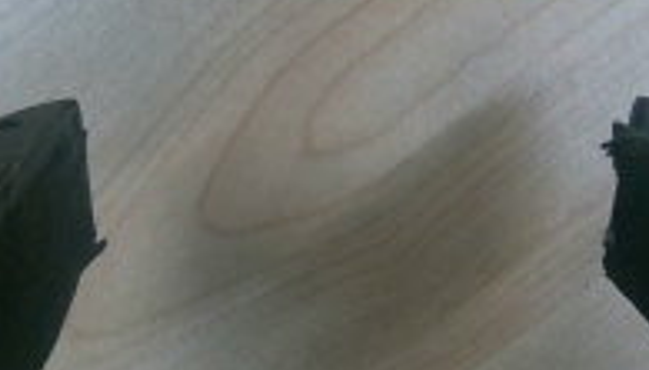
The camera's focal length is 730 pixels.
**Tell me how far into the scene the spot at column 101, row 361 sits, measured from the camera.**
About 0.125 m

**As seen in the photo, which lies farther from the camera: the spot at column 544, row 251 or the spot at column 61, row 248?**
The spot at column 544, row 251

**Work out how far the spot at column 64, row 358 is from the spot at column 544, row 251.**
About 0.084 m

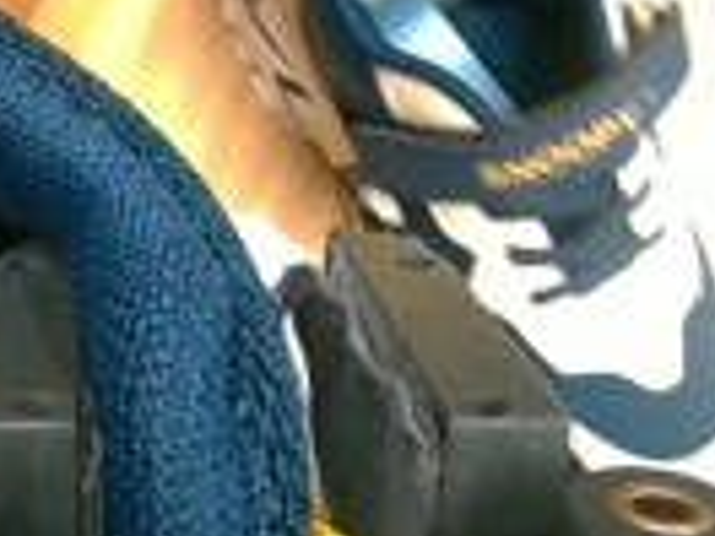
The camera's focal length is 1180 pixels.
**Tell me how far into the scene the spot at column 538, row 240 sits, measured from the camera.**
About 0.326 m

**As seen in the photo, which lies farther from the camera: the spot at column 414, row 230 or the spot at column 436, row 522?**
The spot at column 414, row 230

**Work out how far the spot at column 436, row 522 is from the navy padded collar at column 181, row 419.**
About 0.020 m

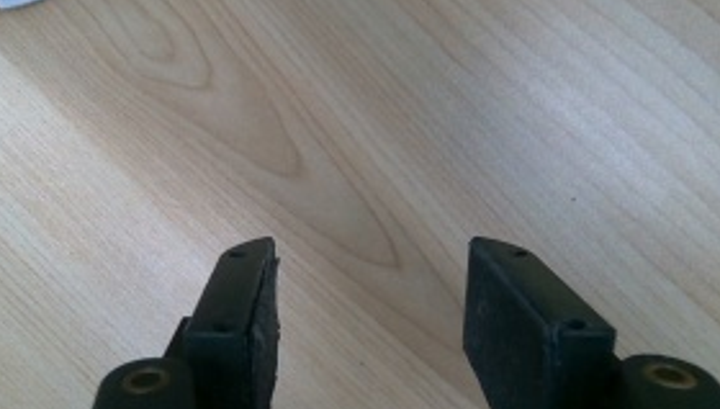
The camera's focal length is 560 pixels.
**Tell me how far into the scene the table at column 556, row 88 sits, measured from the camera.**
About 0.170 m

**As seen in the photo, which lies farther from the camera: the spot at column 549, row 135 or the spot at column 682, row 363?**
The spot at column 549, row 135

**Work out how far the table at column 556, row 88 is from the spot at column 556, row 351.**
About 0.116 m

